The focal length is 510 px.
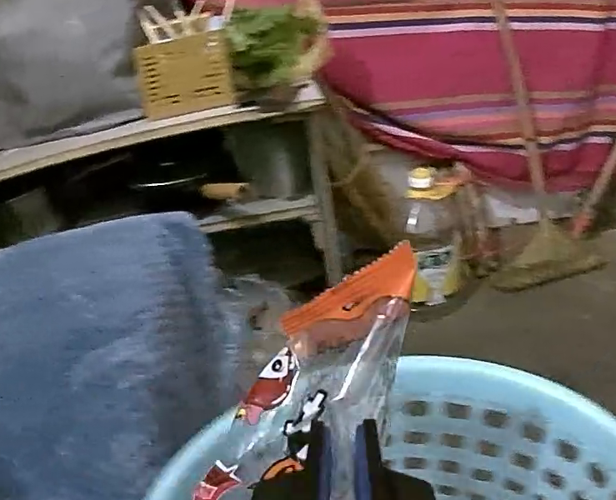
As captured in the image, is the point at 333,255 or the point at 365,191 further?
the point at 365,191

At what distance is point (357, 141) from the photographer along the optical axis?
3.831 ft

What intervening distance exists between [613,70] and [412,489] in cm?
148.4

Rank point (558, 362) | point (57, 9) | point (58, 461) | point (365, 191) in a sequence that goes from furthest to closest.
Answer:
point (365, 191) > point (558, 362) > point (57, 9) > point (58, 461)

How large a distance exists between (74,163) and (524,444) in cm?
96.4

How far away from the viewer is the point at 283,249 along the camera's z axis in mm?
1107

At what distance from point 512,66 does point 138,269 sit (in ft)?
3.625

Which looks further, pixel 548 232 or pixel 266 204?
pixel 548 232

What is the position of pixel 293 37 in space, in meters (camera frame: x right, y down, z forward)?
(-0.032, -0.417, 0.948)

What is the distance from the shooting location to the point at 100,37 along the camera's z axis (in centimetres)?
78.5

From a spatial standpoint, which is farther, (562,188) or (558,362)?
(562,188)

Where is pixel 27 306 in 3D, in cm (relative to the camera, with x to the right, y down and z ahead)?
(-25.0, 4.4, 40.6)

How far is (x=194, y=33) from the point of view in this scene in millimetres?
785

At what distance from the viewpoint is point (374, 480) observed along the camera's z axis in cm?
9.1

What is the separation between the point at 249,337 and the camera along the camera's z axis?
1.041 metres

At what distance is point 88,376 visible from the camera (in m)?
0.309

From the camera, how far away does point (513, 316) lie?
1108mm

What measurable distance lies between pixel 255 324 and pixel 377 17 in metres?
0.764

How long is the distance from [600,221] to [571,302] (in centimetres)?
39.9

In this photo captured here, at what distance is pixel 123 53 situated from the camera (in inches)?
31.66

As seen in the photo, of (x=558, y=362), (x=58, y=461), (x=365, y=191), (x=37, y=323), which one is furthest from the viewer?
(x=365, y=191)

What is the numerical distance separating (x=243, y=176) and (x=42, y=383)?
2.218ft

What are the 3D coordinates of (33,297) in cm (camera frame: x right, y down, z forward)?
(-25.0, 3.7, 41.9)
